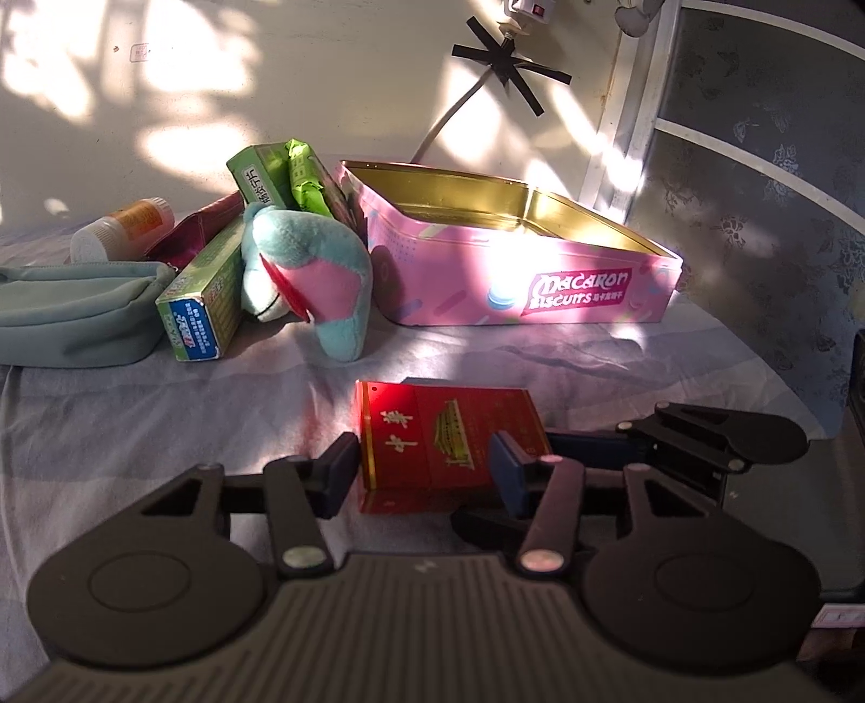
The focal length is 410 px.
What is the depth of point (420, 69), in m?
0.457
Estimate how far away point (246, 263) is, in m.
0.223
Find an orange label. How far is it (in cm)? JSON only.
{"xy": [139, 218], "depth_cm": 26.4}
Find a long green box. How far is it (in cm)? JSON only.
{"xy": [199, 309], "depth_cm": 18.1}
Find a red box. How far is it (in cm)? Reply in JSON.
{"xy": [425, 438], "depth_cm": 14.9}
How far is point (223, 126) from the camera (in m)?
0.399
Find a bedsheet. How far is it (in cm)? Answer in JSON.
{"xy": [88, 440], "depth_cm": 13.7}
